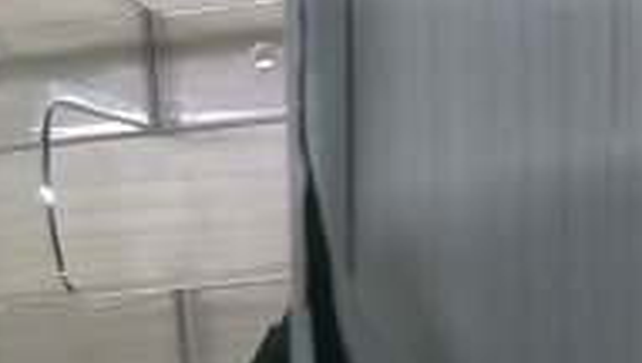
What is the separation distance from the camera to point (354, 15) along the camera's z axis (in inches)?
2.62

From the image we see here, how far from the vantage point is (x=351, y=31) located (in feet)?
0.219

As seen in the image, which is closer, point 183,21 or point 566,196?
point 566,196

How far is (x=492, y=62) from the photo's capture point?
0.064 m

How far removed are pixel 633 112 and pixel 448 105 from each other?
0.016 metres

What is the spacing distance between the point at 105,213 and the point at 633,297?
0.235m

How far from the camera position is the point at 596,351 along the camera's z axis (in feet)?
0.203

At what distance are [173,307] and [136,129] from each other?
64 millimetres

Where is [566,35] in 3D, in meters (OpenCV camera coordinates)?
(0.022, -0.013, 0.063)

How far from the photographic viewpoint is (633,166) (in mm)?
61

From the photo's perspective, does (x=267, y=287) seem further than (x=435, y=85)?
Yes

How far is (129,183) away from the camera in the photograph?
0.273 meters

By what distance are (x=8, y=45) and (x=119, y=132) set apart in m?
0.049

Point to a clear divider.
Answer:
(48, 220)

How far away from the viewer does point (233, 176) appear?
266 millimetres

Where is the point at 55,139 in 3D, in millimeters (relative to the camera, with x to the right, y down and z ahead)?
(-90, -14, 278)

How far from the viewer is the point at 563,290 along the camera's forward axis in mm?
63

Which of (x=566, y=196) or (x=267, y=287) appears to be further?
(x=267, y=287)
